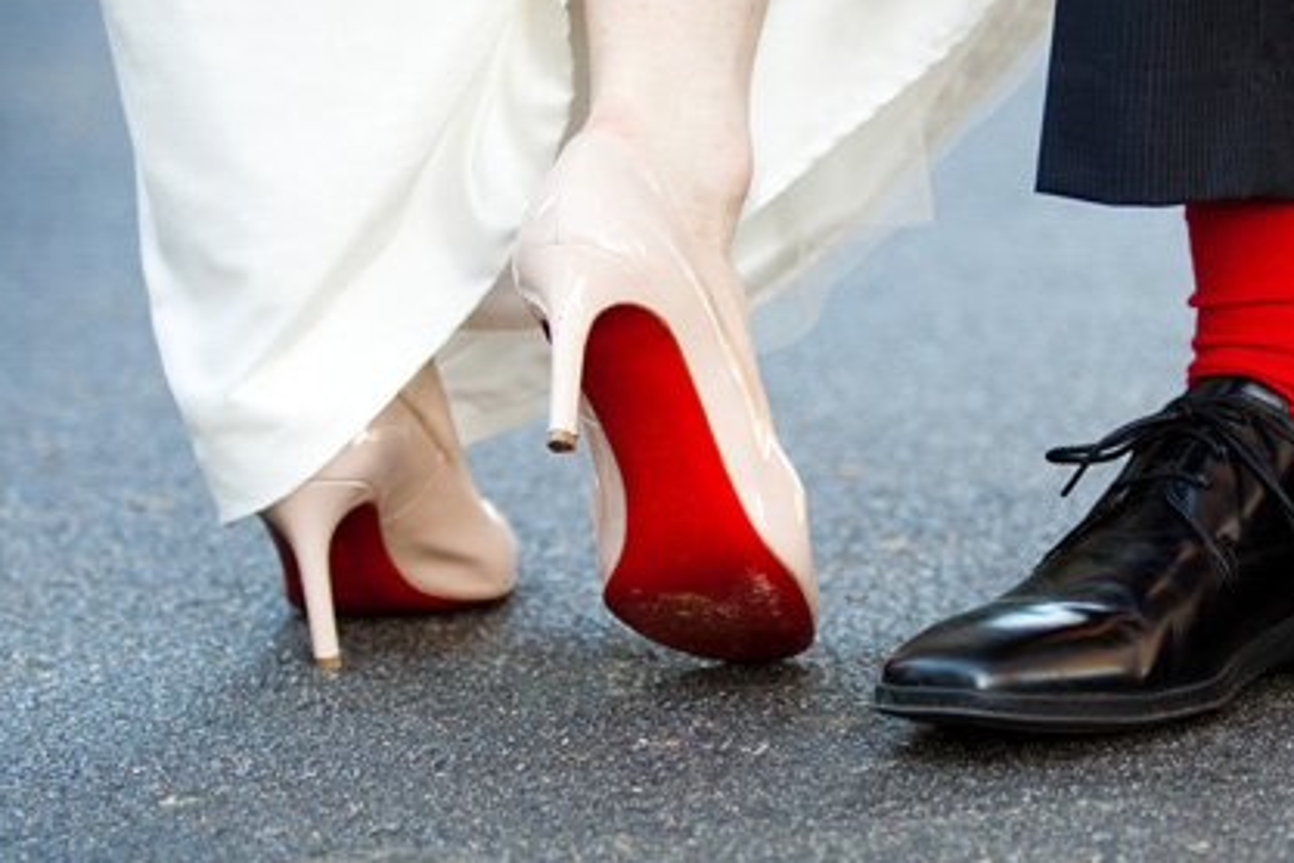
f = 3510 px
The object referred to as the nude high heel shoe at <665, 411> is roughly 0.24 meters long.
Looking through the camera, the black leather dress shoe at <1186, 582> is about 1.56 meters away.
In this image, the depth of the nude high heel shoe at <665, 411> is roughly 1.54 meters.
